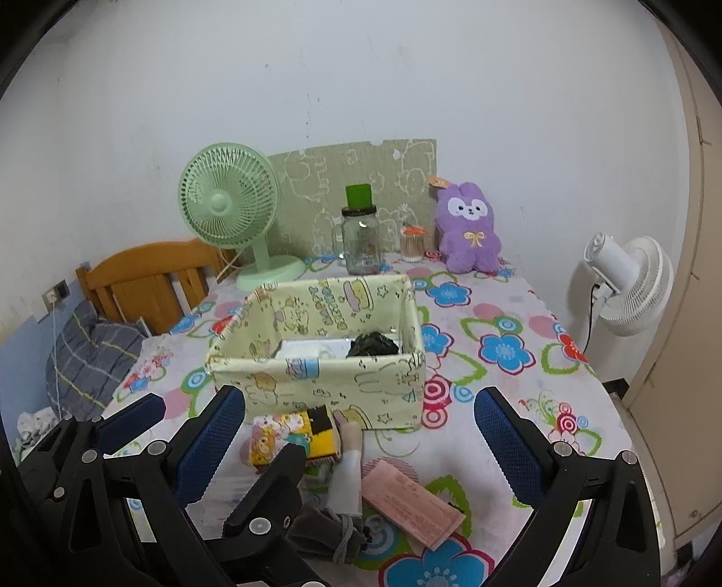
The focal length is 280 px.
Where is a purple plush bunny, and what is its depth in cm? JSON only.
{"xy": [469, 230], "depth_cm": 52.6}
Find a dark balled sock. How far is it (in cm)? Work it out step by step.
Location: (373, 346)
Edge pixels: (350, 344), (395, 342)
Span in pixels = sqrt((395 - 350)^2 + (344 - 342)^2) = 45 px
True span ≈ 5.4 cm
Depth = focal length * true span / span in pixels = 280 * 5.4 / 45 = 33.6 cm
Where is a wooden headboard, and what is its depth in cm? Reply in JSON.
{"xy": [149, 271], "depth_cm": 76.0}
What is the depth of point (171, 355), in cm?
40.0
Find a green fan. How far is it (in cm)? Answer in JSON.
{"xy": [230, 203], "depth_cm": 44.2}
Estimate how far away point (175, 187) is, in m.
0.64
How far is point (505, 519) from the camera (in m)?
0.15
